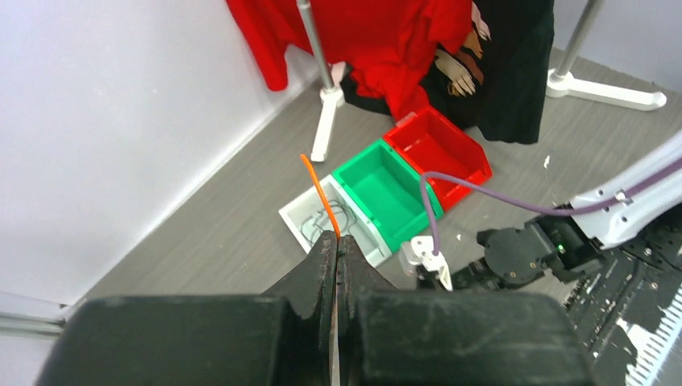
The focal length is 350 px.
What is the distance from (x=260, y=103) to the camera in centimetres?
82.2

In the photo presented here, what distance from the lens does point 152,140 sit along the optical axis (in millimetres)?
672

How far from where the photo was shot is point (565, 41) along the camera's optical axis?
2.555 ft

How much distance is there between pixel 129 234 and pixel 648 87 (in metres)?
1.134

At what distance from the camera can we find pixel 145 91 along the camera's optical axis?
61.1 centimetres

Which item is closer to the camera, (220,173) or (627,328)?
(627,328)

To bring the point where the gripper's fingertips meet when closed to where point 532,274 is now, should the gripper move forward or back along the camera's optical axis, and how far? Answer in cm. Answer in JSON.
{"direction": "forward", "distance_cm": 20.9}

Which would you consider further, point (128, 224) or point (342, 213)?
point (128, 224)

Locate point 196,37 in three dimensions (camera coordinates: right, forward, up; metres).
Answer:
(-0.262, 0.628, 0.287)

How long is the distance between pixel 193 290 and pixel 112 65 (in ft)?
1.403

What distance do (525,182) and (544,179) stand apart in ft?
0.111

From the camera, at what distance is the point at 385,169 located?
2.363 feet

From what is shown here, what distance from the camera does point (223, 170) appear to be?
810mm

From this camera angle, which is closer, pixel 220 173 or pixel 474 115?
pixel 474 115

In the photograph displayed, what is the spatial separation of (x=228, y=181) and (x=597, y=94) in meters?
0.801

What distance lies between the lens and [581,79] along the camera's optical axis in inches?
29.22

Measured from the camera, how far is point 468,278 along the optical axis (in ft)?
1.435

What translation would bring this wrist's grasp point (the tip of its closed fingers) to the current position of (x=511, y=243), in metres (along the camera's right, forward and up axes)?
(0.187, 0.224, -0.034)

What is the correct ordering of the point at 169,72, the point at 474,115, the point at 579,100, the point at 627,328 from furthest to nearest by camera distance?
the point at 579,100, the point at 474,115, the point at 169,72, the point at 627,328

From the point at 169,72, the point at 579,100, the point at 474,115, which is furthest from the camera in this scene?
the point at 579,100

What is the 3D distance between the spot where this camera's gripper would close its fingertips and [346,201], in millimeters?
476

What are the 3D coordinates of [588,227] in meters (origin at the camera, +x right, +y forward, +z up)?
(0.267, 0.371, -0.035)

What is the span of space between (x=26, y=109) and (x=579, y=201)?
74.6 cm

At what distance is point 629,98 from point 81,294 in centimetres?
119.5

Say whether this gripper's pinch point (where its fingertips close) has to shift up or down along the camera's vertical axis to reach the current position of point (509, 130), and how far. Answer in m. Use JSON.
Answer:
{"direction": "up", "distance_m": 0.119}

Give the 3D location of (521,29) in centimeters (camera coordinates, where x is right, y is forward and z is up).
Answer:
(23.5, 44.7, 21.5)

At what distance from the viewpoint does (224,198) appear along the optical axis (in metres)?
0.773
